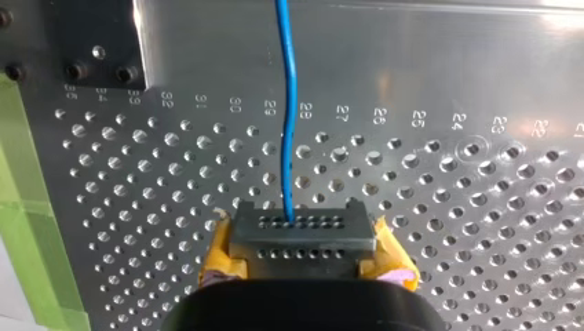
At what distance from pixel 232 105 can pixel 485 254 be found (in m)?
0.17

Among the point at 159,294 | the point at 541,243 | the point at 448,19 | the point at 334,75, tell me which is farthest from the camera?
the point at 159,294

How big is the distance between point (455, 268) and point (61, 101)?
260 mm

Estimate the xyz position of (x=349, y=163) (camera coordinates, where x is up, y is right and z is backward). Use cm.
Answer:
(0.8, 3.2, -23.7)

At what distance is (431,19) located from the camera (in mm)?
196

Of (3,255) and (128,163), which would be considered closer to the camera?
(128,163)

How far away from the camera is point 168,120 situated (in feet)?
0.80

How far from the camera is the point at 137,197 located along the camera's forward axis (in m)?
0.27

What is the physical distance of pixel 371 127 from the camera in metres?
0.23

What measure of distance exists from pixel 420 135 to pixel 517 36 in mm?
63

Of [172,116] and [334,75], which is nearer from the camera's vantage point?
[334,75]

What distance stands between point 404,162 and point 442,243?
2.36 inches

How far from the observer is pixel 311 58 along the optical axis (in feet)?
0.70

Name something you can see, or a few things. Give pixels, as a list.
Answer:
- dark connector block [303,235]

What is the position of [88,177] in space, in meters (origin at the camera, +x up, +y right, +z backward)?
(0.000, -0.134, -0.272)

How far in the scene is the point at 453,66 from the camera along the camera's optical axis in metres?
0.20

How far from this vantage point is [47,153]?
26.8cm

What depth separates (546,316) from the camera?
26.6 centimetres
